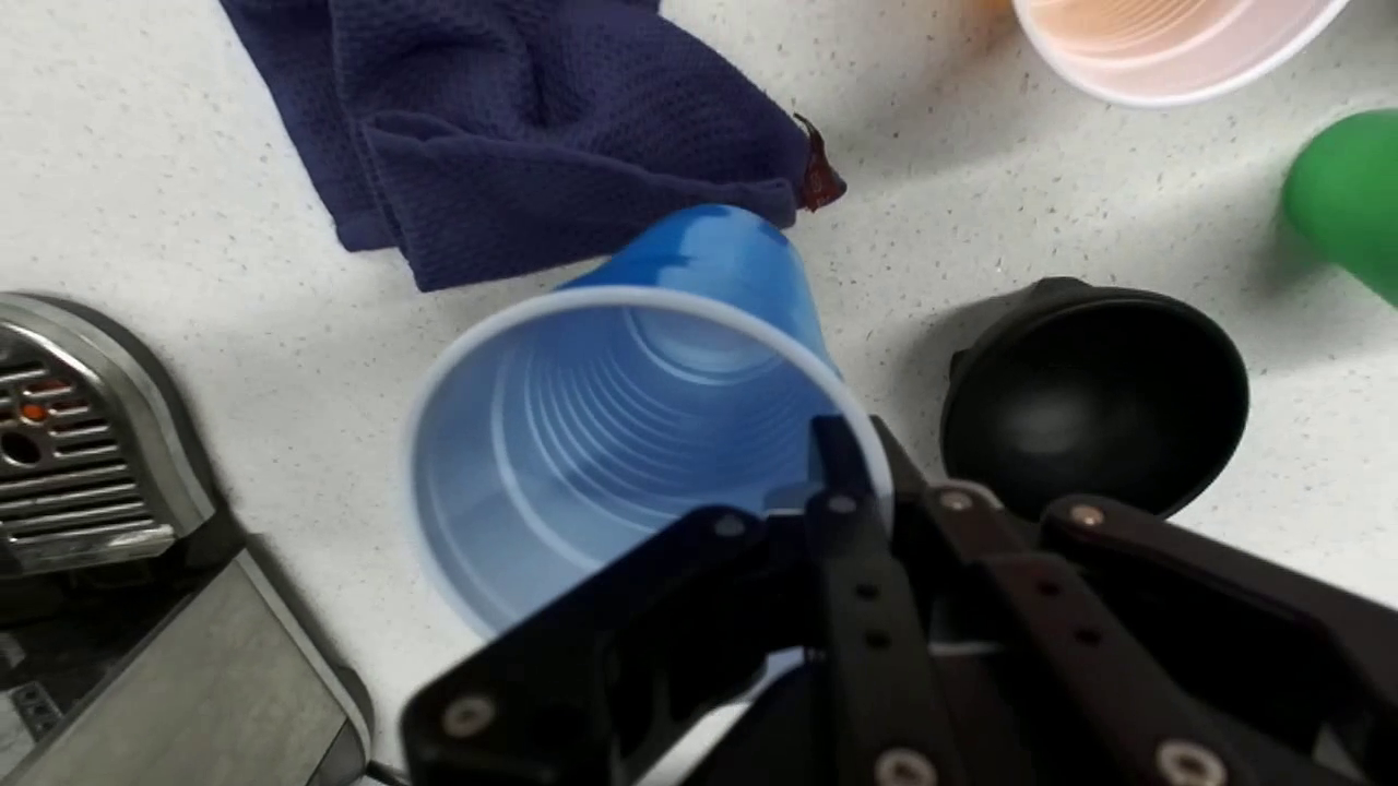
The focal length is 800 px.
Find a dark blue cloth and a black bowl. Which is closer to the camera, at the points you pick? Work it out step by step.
Dark blue cloth: pixel (511, 123), depth ~ 29.8 cm
Black bowl: pixel (1099, 383), depth ~ 34.4 cm
Depths: 29.8 < 34.4
Answer: dark blue cloth
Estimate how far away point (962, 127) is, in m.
0.34
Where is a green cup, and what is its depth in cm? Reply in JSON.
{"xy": [1341, 181], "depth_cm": 31.8}
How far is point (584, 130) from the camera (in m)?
0.30
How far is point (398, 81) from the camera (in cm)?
29.1
